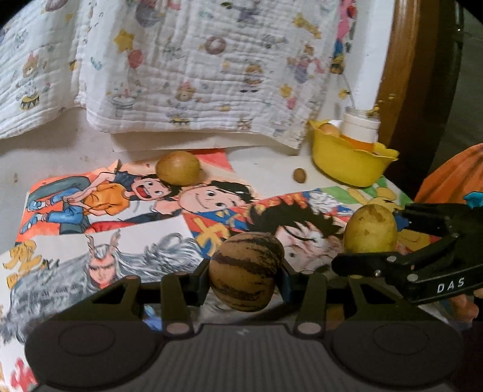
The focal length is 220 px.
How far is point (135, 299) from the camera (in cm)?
7.4
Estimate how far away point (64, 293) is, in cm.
14.6
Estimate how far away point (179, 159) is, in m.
0.32
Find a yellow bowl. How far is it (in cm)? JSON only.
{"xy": [356, 168], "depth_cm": 40.1}
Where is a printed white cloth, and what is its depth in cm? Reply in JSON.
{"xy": [235, 65], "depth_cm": 31.4}
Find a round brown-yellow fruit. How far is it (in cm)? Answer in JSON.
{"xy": [371, 230], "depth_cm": 15.8}
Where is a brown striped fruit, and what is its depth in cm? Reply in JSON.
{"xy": [244, 266], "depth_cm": 11.8}
